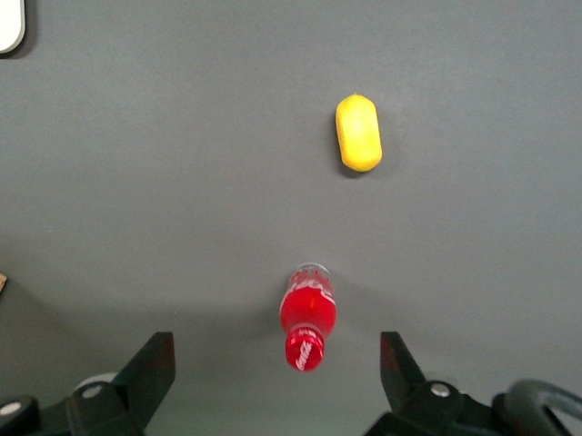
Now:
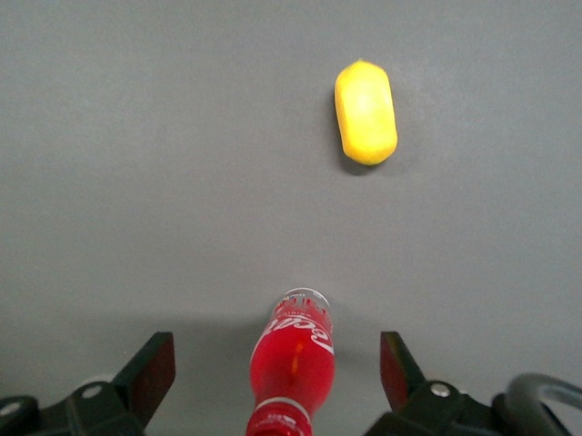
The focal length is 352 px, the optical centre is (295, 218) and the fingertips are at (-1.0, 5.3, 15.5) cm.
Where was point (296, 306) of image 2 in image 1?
[308, 275]
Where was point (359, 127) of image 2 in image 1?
[354, 144]
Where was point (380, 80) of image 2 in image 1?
[369, 110]
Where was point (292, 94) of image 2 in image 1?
[301, 115]
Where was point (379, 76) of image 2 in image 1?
[369, 107]
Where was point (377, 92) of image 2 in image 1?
[367, 119]
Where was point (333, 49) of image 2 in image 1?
[334, 81]
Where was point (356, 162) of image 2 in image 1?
[352, 169]
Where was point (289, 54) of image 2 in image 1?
[301, 85]
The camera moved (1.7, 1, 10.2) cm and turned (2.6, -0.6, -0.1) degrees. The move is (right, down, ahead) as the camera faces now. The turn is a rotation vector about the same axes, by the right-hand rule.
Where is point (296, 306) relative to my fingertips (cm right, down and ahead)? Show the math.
In image 1: (308, 275)
Lens distortion: small
Without the rotation = (308, 275) rotated by (-2.6, 0.6, 0.1) degrees = (312, 292)
Shift in x = 312 - 296 = 16 px
Pixels from centre = 312 - 295 = 17 px
Depth = (focal length × move right - pixels from centre × move ahead) / shift = (352 × 1.7 - 17 × 10.2) / 16 = (598.4 - 173.4) / 16 = 425 / 16 = 26.6 cm
Right of the camera = (x - centre x) × depth / focal length = (296 - 295) × 26.6 / 352 = 0.1 cm
Down from the camera = (y - centre y) × depth / focal length = (306 - 218) × 26.6 / 352 = 6.7 cm
From the fingertips = (right, down, depth) - fingertips = (0.1, 6.7, 26.6) - (-1.0, 5.3, 15.5) = (1.1, 1.4, 11.1) cm
Would the fingertips close on that exact spot? no
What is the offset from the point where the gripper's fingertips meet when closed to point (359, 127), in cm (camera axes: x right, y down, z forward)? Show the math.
In image 1: (354, 144)
Lens distortion: small
Without the rotation = (354, 144) rotated by (-2.6, 0.6, 0.1) degrees = (357, 161)
Shift in y = 161 - 127 = 34 px
Pixels from centre = 161 - 218 = -57 px
Depth = (focal length × move down - pixels from centre × move ahead) / shift = (352 × 1 - (-57) × 10.2) / 34 = (352 - (-581.4)) / 34 = 933.4 / 34 = 27.5 cm
Right of the camera = (x - centre x) × depth / focal length = (359 - 295) × 27.5 / 352 = 5.0 cm
Down from the camera = (y - centre y) × depth / focal length = (127 - 218) × 27.5 / 352 = -7.1 cm
From the fingertips = (right, down, depth) - fingertips = (5.0, -7.1, 27.5) - (-1.0, 5.3, 15.5) = (6.0, -12.4, 12.0) cm
Would the fingertips close on that exact spot? no
